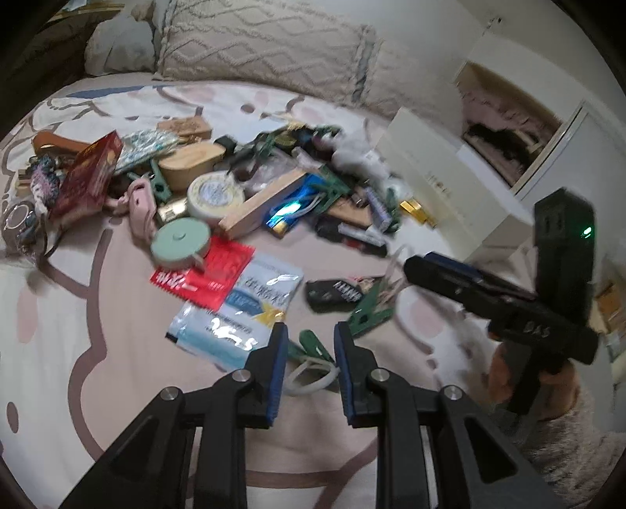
> quick check: the point at (352,237) or the white-blue packet @ (219,333) closer to cam?
white-blue packet @ (219,333)
> How far back from the lens is the red packet @ (211,270), in centimeters? Number only.
16.4
> Which has the larger depth value, the white box @ (438,180) or the mint round tin @ (180,239)?
white box
> does the point at (178,364) exceed 5 cm in distance from the camera
Return a boolean.
True
> Tell me if the point at (205,125) is nearer to the camera than 50 cm. Return a boolean.
True
> How much distance separates the camera from the point at (273,138), in centimeters? Number only.
26.8
> How much distance separates the camera from the point at (140,173), in centimeters? Number only.
16.4
> Depth to the point at (369,457), please. Use centimeters. Number only.
12.1
